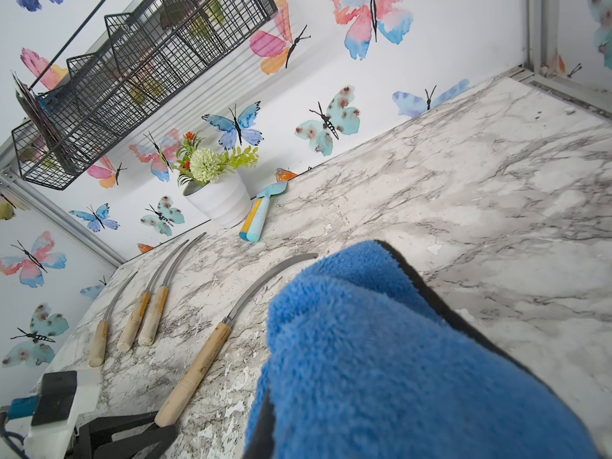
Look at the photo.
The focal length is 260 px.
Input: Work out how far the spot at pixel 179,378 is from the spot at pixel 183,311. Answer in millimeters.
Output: Approx. 129 mm
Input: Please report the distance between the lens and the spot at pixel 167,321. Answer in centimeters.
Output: Approx. 47.0 cm
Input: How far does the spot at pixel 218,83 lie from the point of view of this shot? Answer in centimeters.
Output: Approx. 52.9 cm
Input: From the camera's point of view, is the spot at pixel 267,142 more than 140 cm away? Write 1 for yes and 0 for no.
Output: 0
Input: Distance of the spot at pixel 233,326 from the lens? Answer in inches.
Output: Approx. 14.8 in
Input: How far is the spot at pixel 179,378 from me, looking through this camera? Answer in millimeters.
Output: Approx. 359 mm
